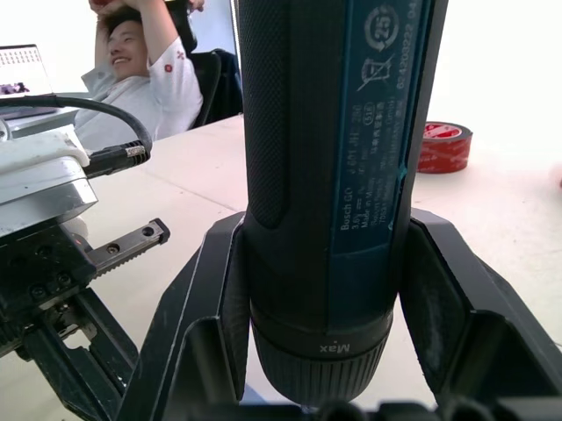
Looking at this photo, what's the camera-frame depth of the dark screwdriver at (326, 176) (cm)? From where the picture was taken, the dark screwdriver at (326, 176) is about 6.0 cm away.
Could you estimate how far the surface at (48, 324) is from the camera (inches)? The depth of the surface at (48, 324) is 5.1 in.
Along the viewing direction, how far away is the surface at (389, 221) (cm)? The surface at (389, 221) is at a depth of 6.7 cm.
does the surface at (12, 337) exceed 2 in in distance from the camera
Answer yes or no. Yes
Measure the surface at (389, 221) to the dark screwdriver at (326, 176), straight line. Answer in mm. The estimated distance from the dark screwdriver at (326, 176) to the surface at (389, 221) is 17 mm.
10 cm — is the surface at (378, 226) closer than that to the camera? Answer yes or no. Yes
